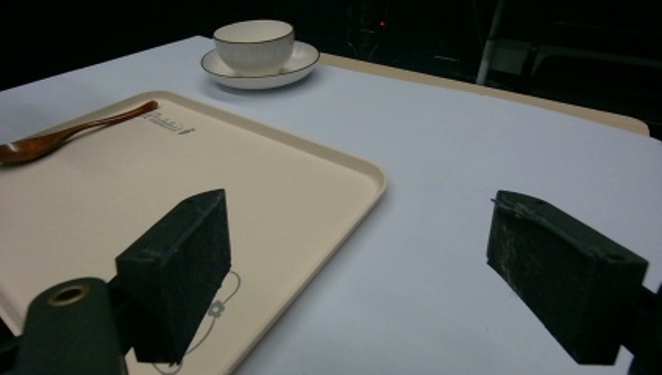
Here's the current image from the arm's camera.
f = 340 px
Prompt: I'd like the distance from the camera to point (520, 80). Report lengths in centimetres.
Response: about 111.4 centimetres

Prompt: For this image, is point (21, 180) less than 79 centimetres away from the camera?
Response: yes

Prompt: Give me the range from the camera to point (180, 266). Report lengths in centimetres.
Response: about 6.9 centimetres

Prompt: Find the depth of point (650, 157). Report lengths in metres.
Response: about 0.349 metres

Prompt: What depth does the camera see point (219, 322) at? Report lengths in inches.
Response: about 8.3 inches

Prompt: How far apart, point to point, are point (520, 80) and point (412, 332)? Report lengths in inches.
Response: about 45.8 inches

